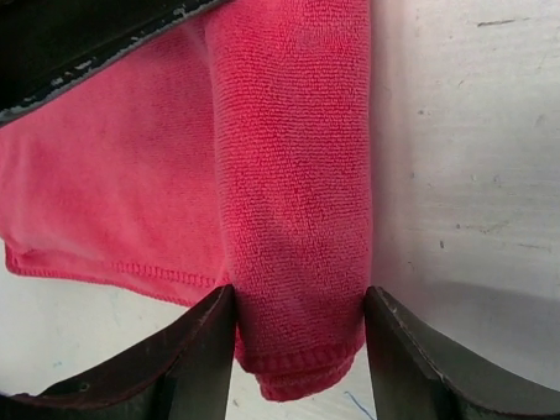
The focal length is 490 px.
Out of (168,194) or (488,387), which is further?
(168,194)

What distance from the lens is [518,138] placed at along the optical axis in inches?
5.29

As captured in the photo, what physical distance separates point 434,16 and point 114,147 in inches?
5.94

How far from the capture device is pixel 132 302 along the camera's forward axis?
27.3 cm

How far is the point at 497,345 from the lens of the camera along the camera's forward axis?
148mm

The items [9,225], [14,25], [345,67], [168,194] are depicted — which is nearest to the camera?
[14,25]

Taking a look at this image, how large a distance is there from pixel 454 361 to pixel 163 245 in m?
0.161

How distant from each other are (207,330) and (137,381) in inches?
1.17

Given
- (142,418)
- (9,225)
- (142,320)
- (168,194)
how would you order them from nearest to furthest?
(142,418) → (168,194) → (142,320) → (9,225)

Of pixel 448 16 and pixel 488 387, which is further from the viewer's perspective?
pixel 448 16

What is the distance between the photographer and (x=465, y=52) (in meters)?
0.140

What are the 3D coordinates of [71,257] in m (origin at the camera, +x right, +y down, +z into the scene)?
(-0.119, 0.027, 0.282)

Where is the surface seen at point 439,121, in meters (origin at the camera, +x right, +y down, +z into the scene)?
(0.049, -0.027, 0.148)

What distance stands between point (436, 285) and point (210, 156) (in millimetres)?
98

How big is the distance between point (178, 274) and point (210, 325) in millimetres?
117

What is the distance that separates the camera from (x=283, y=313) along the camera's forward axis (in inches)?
5.63

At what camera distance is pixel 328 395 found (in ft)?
0.642

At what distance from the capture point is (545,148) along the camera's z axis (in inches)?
5.14

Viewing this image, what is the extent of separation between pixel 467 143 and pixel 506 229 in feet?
0.091

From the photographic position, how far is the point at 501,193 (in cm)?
14.0

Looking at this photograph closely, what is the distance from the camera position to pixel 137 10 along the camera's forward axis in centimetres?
13.3

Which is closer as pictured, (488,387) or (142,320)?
(488,387)

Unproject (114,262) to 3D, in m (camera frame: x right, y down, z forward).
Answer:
(-0.084, 0.027, 0.248)
